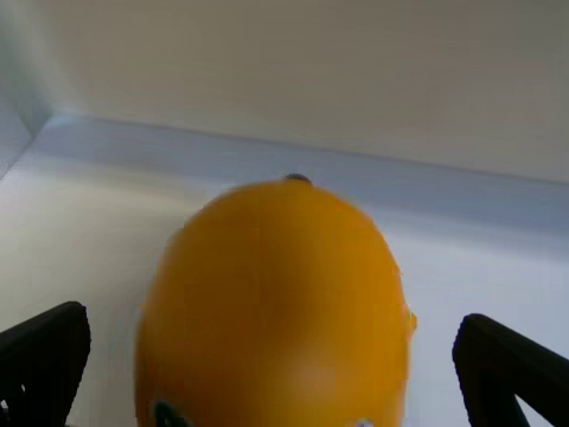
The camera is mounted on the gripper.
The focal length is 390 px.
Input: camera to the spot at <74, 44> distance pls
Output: 236 mm
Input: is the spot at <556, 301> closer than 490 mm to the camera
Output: Yes
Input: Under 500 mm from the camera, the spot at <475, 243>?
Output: Yes
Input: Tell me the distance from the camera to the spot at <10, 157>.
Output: 256 mm
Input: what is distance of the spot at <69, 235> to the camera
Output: 226 mm
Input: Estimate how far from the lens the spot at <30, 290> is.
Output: 203 mm
